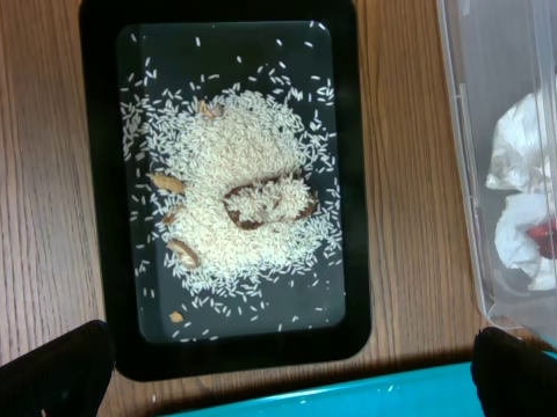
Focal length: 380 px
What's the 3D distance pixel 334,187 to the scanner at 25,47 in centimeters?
not in this picture

Where in the image can you see the black tray?
96,174

How far is pixel 42,264 from me, looking through this camera in centimeters?
29.3

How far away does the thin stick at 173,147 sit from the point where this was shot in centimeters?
not in view

